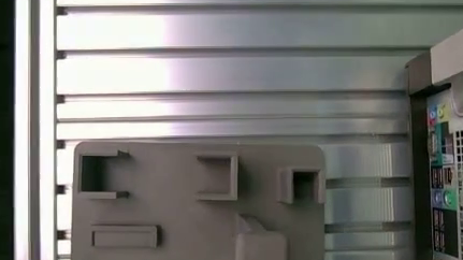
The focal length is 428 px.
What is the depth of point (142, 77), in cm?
37.9
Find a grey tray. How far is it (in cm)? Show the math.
Location: (167, 209)
Edges: (69, 251), (323, 257)
Apparent span = sqrt((323 - 69)**2 + (257 - 251)**2) = 254 px
Real span ~ 21.9 cm
Depth = focal length * real span / apparent span = 428 * 21.9 / 254 = 36.9 cm
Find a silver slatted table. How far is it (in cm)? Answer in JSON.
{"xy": [210, 4], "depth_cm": 38.3}
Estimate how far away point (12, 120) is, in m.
1.206
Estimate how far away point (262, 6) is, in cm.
38.4
